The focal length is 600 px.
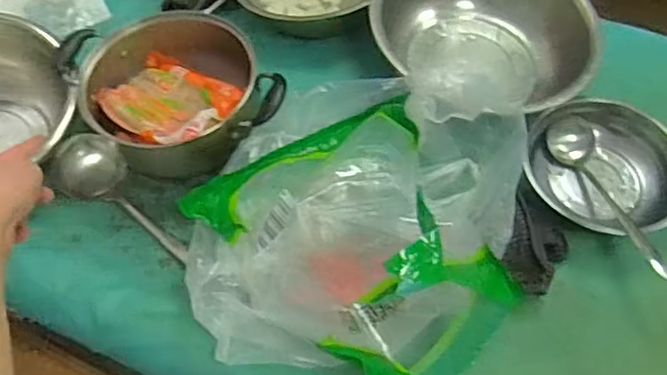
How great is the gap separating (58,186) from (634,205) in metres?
0.829

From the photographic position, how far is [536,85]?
37.34 inches

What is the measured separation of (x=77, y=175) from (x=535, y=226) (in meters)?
0.634

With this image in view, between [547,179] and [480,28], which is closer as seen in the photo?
[547,179]

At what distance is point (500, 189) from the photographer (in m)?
0.742

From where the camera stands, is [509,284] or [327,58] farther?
[327,58]

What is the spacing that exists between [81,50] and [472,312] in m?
0.644

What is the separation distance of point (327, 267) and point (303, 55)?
41.1cm

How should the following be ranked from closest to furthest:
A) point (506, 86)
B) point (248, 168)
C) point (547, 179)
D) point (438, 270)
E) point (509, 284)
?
point (438, 270)
point (509, 284)
point (248, 168)
point (547, 179)
point (506, 86)

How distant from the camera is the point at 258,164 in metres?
0.761

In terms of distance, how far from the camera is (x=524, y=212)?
0.768m

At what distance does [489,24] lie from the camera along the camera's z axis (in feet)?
3.342

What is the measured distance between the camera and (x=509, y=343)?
76.5cm

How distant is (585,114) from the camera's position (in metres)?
0.857

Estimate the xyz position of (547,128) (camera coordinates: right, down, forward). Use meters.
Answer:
(0.318, -0.088, 0.874)

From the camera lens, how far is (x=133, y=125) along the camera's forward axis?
0.867 m

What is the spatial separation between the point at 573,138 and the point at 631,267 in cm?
20.1

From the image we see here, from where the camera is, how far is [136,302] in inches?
29.85

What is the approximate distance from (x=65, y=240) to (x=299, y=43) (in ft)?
1.599

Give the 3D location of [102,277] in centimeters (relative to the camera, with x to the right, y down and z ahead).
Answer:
(-28.9, 11.2, 77.3)

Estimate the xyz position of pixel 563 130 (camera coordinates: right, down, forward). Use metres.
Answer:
(0.341, -0.084, 0.871)

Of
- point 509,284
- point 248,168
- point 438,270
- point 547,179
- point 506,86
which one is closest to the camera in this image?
point 438,270

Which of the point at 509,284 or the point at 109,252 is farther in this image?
the point at 109,252
